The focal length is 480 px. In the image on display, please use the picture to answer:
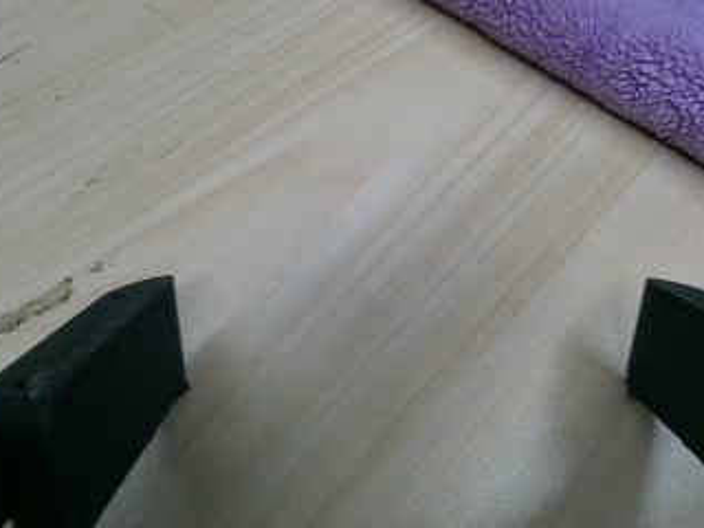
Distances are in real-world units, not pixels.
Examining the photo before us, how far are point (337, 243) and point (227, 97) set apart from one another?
0.190ft

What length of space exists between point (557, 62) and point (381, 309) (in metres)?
0.088

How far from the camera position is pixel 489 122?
5.17 inches

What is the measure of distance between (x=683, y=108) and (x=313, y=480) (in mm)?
126

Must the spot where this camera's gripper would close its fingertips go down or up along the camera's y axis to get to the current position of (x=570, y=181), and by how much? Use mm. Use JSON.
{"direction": "up", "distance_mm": 29}

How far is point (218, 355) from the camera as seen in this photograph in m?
0.103

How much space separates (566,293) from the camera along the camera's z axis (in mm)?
107

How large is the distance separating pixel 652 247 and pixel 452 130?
0.190ft

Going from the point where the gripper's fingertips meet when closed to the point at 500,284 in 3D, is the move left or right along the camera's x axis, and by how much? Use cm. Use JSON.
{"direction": "right", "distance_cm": 2.2}

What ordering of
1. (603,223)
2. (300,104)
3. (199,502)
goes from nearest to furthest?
(199,502), (603,223), (300,104)

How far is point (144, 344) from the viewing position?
0.251 ft

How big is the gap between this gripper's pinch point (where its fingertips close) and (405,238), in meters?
0.014

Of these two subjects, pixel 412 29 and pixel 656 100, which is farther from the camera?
pixel 412 29

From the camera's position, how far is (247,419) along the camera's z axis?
97mm

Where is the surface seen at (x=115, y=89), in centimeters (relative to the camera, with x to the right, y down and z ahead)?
(-6.9, -5.1, 14.0)

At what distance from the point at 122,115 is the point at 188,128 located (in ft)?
0.066

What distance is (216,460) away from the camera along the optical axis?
94 mm

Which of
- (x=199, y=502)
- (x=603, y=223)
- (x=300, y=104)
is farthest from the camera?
(x=300, y=104)

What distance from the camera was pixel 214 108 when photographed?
0.445 ft

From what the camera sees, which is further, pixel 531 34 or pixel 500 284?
pixel 531 34

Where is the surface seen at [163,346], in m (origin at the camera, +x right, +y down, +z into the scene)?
(-0.032, 0.014, 0.082)

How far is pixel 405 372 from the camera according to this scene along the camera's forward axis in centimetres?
10.0

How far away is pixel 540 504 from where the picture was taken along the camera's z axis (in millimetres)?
88

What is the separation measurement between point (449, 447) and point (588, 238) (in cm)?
6.0

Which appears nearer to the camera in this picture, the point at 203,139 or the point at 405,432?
the point at 405,432

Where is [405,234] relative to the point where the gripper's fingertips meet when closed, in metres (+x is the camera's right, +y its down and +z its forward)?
(0.001, -0.015, 0.002)

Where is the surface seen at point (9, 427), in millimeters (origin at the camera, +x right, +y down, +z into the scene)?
(-40, 19, 57)
